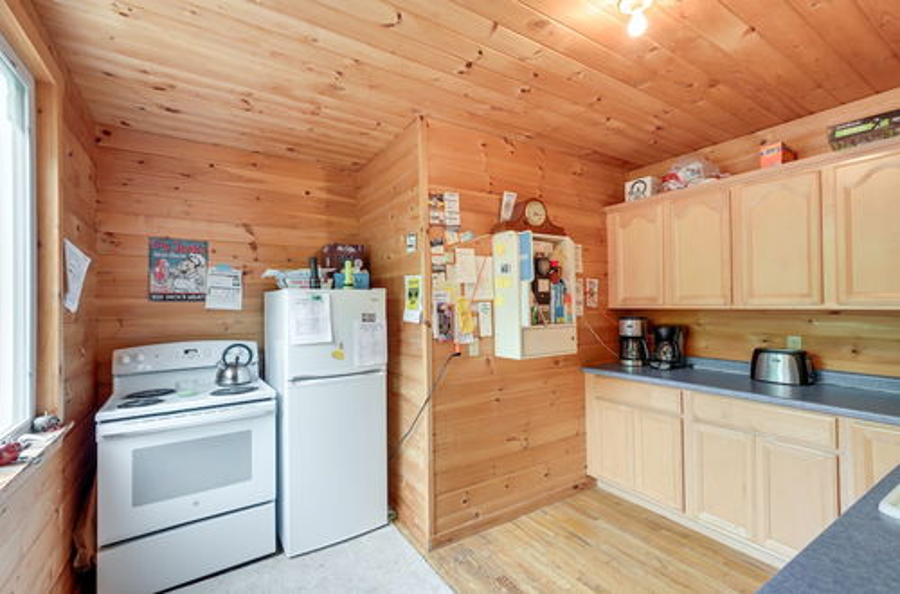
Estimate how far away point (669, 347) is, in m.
2.801
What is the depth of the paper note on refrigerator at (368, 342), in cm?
241.0
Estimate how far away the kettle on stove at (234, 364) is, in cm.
238.9
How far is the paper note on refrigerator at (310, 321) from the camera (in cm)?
225.0
